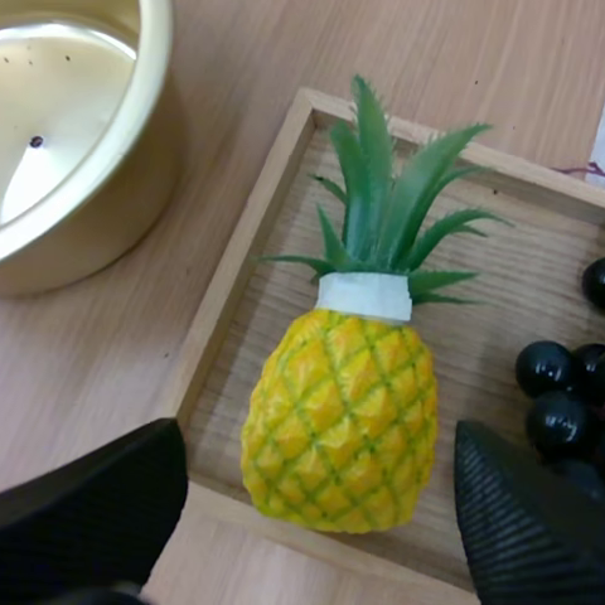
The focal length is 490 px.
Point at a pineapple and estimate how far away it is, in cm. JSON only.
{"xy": [339, 429], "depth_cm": 12.7}
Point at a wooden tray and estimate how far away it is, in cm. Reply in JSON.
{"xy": [530, 264], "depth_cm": 19.6}
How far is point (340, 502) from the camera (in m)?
0.127
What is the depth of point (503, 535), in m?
0.083
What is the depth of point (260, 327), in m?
0.191
